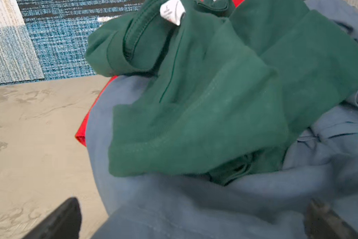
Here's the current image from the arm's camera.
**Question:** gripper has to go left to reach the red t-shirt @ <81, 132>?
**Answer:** Yes.

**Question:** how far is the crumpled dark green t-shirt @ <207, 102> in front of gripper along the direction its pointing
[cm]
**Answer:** Approximately 4.3 cm.

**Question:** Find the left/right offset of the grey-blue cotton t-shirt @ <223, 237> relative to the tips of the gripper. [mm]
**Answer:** Right 14 mm.

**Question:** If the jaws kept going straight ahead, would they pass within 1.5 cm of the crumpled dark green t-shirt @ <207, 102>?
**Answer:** No.

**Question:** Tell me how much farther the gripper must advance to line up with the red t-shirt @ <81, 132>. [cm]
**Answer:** Approximately 8.9 cm.

